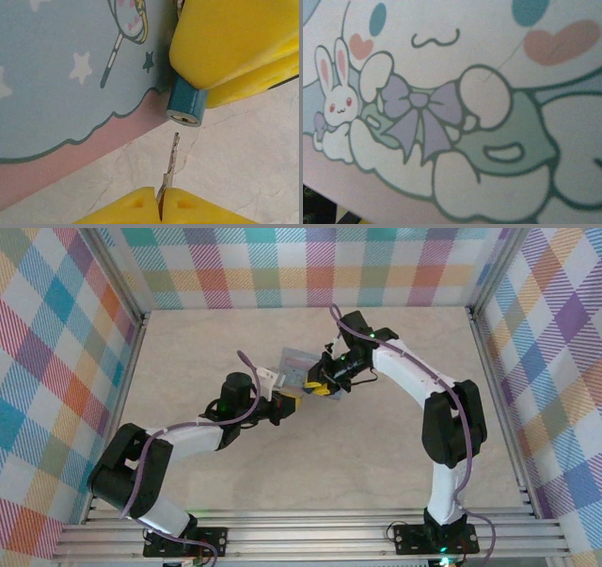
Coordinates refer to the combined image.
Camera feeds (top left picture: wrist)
> Give your best guess for how wide the padlock near <185, 106> is. (in inches) Number only.
0.4
> what is distance of the padlock near <185, 106> to the camera
(in inches) Number only.
3.4
